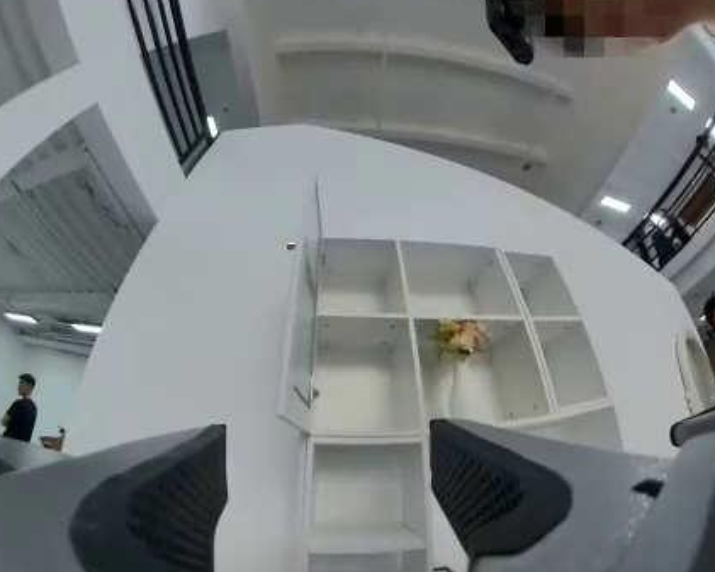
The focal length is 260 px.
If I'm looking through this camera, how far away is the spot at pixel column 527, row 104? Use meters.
Close to 3.752 m.
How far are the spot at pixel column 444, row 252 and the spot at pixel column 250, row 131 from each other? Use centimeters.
My estimate is 213.3 cm.
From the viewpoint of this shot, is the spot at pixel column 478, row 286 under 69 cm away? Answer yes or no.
No.
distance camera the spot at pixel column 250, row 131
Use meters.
About 2.056 m from the camera.
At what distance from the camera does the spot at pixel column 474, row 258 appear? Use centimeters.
Looks like 100.0 cm.
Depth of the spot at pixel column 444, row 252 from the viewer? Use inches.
38.2 in, roughly.
